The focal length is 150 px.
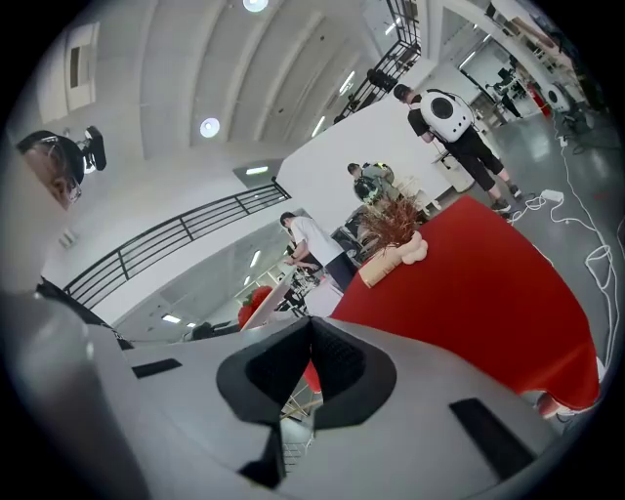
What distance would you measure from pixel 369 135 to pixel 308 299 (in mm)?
3346

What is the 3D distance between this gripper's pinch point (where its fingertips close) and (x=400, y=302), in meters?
0.362

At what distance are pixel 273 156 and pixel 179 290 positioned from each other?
213.20 inches

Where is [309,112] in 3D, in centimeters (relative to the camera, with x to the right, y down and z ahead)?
(-14.9, -508.8, 443.7)

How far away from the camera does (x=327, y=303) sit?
1.670 meters

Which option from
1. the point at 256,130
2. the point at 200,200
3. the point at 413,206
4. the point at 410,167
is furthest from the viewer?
the point at 256,130

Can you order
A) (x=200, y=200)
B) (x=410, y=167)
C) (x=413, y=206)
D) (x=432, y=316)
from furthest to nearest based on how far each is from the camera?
(x=200, y=200) → (x=410, y=167) → (x=413, y=206) → (x=432, y=316)

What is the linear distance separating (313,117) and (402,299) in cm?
679.3

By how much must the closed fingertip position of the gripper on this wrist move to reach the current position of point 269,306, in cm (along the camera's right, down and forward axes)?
(-4.0, 1.0, 4.3)

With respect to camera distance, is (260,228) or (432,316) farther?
(260,228)

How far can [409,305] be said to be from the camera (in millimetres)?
318

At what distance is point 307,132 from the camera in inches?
204.81

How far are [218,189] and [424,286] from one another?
4.548 metres

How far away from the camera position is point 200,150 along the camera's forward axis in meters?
3.567

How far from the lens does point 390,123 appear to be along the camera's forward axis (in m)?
2.225

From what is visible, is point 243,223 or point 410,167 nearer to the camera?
point 410,167

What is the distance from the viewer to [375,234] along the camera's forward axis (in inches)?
18.37

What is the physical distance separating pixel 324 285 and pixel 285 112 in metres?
6.236

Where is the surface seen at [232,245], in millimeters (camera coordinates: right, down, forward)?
(-1748, -37, 2993)

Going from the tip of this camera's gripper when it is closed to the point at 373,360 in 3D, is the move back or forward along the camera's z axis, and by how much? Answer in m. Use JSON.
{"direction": "back", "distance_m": 0.053}

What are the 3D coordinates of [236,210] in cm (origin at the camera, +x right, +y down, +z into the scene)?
(-195.6, -94.8, 349.1)

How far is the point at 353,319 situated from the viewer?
1.534ft

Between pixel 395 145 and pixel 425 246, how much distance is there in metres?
3.052

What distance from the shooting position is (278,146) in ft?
18.280

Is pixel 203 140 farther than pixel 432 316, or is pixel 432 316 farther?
pixel 203 140

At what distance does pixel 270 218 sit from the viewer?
365.8 centimetres

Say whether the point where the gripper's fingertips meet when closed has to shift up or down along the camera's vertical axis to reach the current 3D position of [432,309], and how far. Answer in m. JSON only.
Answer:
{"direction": "down", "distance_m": 0.078}
